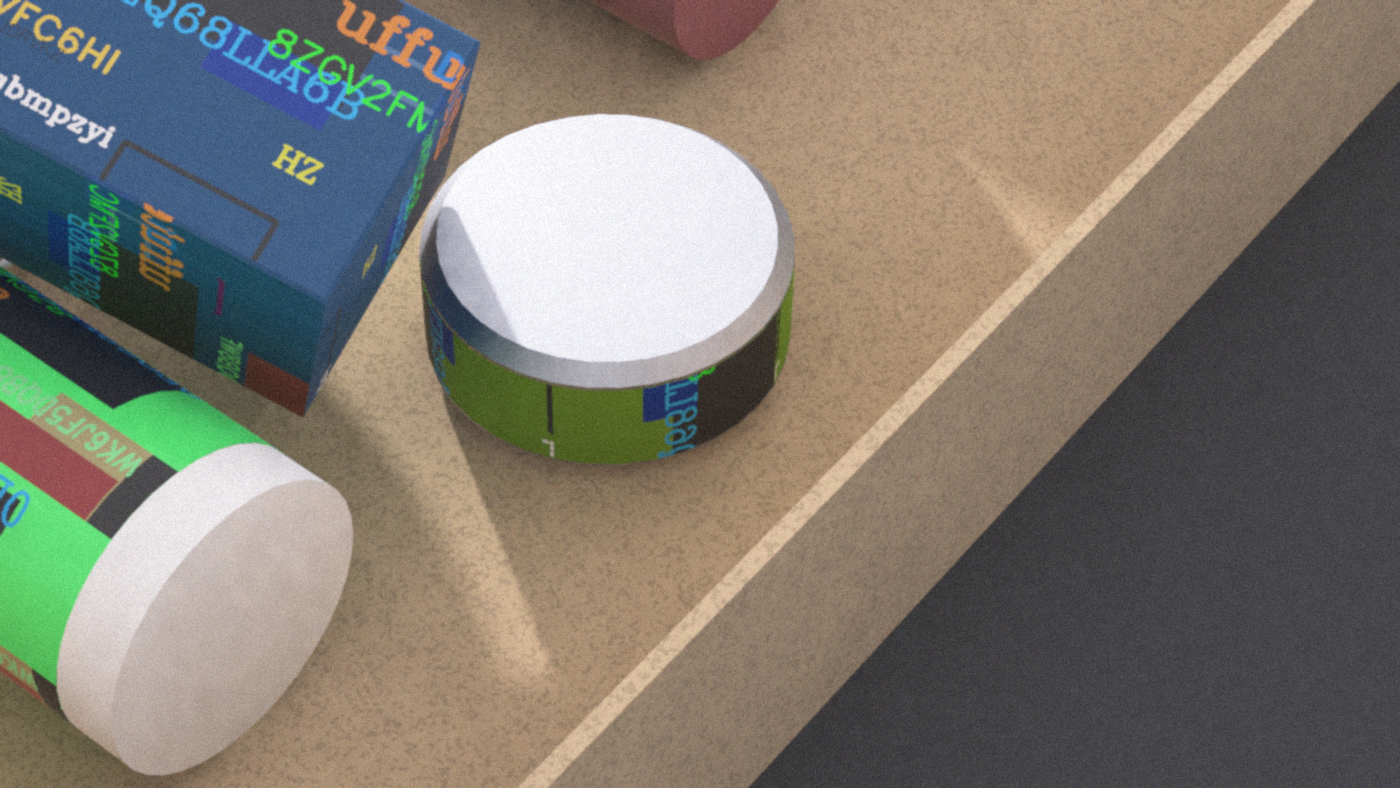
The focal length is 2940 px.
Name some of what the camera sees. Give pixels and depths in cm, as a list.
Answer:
- can [607, 289]: 65.0 cm

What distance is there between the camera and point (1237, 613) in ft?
2.108

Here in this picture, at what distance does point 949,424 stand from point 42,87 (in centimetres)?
19.4

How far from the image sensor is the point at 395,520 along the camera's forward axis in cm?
65.1

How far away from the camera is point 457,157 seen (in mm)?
726

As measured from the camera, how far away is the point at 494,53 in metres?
0.750

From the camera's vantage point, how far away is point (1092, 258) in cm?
62.3

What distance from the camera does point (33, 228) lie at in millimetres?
617

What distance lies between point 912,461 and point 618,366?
0.077 metres

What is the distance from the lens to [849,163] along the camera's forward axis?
72.7 cm

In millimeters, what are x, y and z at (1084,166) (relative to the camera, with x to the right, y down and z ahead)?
(95, -56, 728)

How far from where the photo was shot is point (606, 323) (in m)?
0.644

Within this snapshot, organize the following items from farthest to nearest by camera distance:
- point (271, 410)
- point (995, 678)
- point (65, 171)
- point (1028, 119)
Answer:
1. point (1028, 119)
2. point (271, 410)
3. point (995, 678)
4. point (65, 171)

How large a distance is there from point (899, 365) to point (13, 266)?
0.212 m

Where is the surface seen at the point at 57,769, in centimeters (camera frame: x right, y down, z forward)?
(-13.3, 7.8, 60.7)

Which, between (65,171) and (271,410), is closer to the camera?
(65,171)

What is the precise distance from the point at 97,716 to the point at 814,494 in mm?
146

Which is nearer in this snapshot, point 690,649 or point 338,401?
point 690,649
